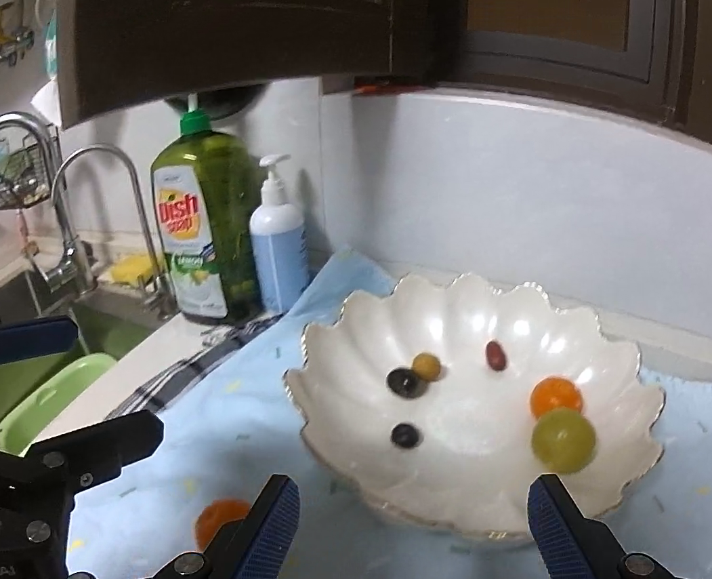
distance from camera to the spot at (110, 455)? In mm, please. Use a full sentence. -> The z-distance from the camera to the spot at (110, 455) is 111 mm.
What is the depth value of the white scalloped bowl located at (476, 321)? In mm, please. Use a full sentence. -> From where the picture was taken, the white scalloped bowl located at (476, 321) is about 398 mm away.
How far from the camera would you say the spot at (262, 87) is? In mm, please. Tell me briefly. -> The depth of the spot at (262, 87) is 438 mm.
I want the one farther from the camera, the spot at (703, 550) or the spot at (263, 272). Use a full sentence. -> Checking the spot at (703, 550) against the spot at (263, 272), the farther from the camera turns out to be the spot at (263, 272).
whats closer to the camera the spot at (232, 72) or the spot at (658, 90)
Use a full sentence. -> From the camera's viewpoint, the closer of the spot at (232, 72) and the spot at (658, 90) is the spot at (232, 72).
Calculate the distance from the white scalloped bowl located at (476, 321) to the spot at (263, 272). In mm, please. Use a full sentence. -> Measured point to point, the white scalloped bowl located at (476, 321) and the spot at (263, 272) are 235 mm apart.
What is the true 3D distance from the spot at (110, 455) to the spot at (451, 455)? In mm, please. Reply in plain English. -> Straight-line distance, the spot at (110, 455) to the spot at (451, 455): 244 mm.
